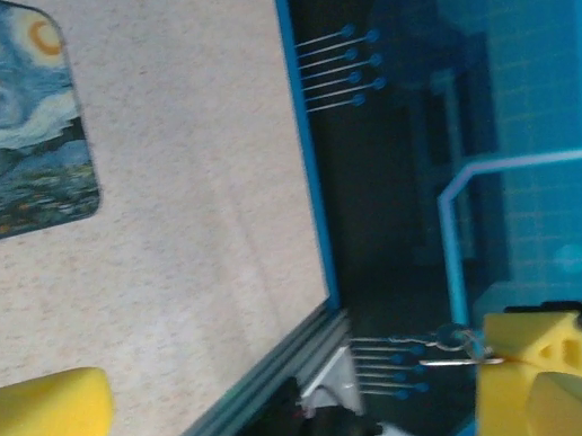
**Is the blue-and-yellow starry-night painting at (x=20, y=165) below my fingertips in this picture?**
no

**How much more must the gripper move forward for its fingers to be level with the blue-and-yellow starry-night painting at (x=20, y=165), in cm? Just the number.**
16.4

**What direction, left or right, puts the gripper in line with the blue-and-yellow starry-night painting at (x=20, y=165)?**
left

